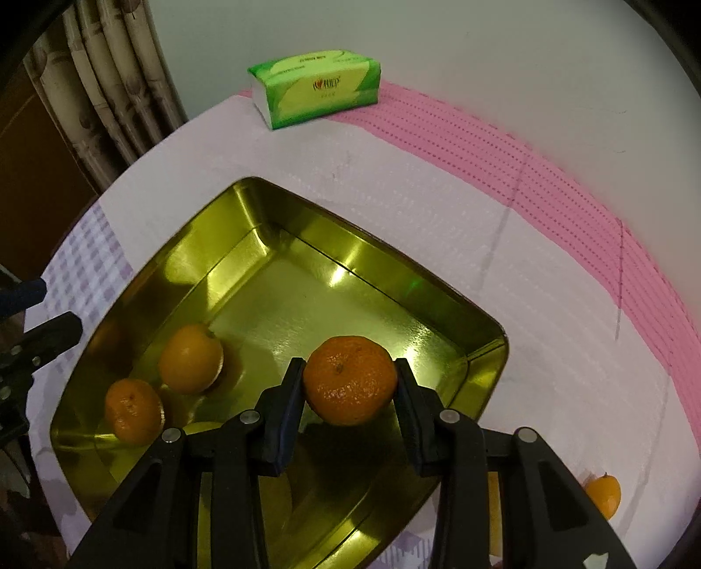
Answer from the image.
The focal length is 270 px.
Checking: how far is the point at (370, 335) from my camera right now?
15.5 centimeters
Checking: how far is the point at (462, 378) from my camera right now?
14.2 centimeters
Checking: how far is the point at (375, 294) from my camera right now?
16.5 centimeters
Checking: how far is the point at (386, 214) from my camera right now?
19.3 centimeters
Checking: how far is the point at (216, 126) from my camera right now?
25.9 centimeters
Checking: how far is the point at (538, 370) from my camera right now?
14.4 centimeters
